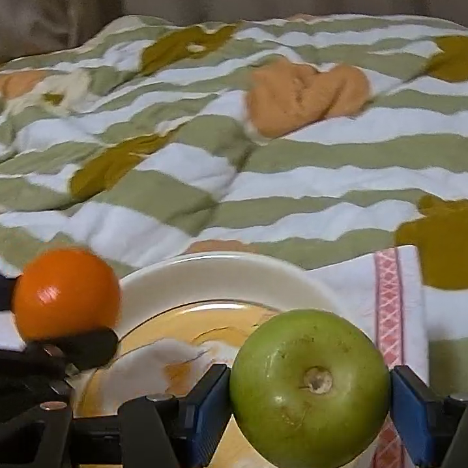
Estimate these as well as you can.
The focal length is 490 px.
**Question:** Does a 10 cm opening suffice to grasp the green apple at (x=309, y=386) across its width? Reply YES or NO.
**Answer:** YES

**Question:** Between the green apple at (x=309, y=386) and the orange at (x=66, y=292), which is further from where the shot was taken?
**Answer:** the orange

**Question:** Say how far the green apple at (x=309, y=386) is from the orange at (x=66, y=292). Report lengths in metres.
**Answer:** 0.130 m

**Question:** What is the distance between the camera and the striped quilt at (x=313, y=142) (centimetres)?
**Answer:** 75.8 cm

